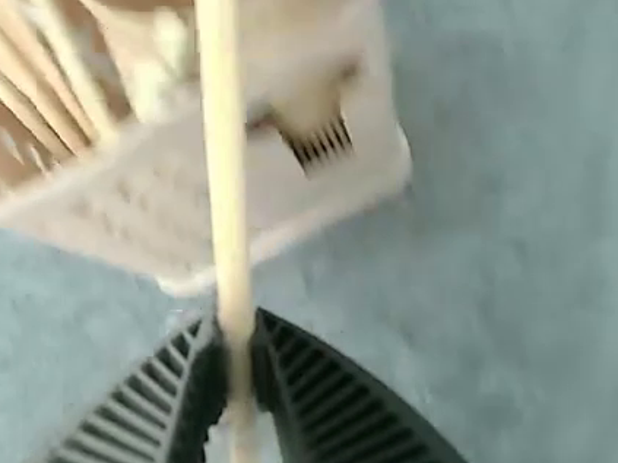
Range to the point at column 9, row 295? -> Roughly 29.1 centimeters.
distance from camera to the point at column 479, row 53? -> Roughly 28.4 centimeters.
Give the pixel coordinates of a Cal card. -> I don't see any Cal card in this image.
